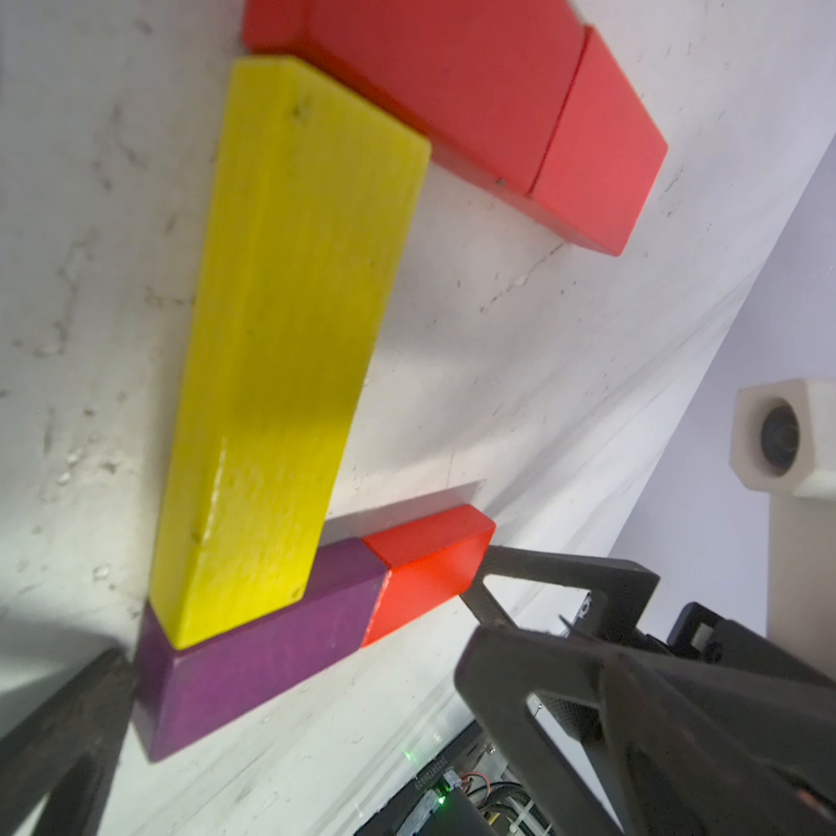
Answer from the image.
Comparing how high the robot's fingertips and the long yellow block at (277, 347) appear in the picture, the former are lower.
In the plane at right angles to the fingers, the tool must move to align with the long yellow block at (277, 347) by 1 cm to the left and 6 cm up.
